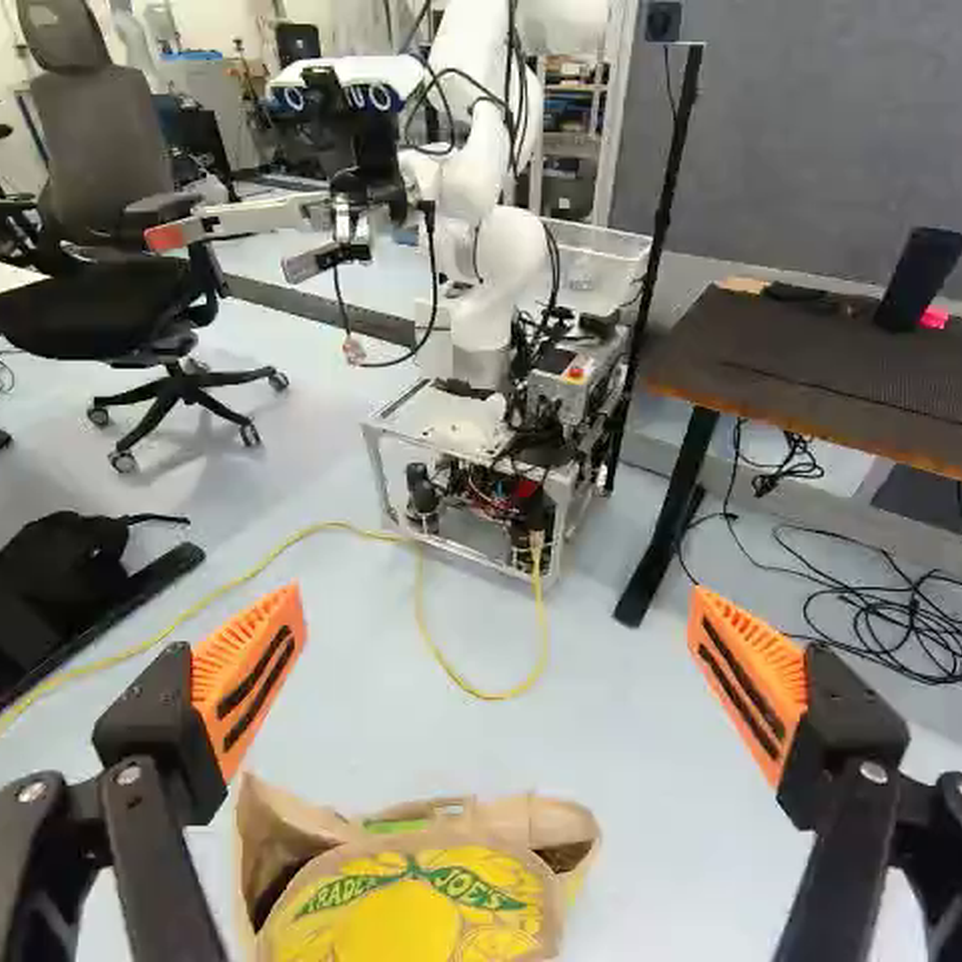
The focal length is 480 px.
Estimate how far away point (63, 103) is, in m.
1.144
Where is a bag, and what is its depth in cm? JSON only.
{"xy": [445, 880], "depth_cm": 62.5}
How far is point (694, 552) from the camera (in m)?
1.304
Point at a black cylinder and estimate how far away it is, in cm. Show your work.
Pixel: (930, 251)
Opposite edges: (896, 267), (939, 289)
Span in pixels = sqrt((939 - 896)**2 + (289 - 267)**2) = 48 px
Real span ~ 7.9 cm
Depth = focal length * real span / span in pixels = 480 * 7.9 / 48 = 79.0 cm
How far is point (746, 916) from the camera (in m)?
0.744
